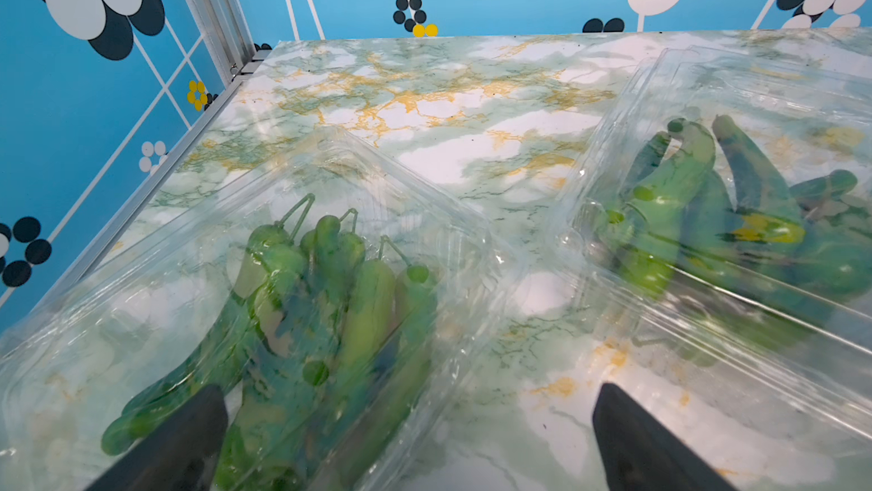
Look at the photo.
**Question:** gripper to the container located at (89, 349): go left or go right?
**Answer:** left

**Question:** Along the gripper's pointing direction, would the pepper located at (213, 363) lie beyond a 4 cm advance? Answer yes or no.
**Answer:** Yes

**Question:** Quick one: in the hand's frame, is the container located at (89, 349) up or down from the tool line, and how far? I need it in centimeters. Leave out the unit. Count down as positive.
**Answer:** 7.7

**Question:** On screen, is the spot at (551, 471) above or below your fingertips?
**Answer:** Below

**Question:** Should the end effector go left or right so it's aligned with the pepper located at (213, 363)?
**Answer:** left

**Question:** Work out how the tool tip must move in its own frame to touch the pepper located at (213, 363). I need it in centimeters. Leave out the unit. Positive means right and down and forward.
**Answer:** [-8.1, 4.7, 5.1]

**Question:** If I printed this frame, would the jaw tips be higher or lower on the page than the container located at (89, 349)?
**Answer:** Lower

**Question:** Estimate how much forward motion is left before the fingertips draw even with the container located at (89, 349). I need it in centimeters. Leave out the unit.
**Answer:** 8.4

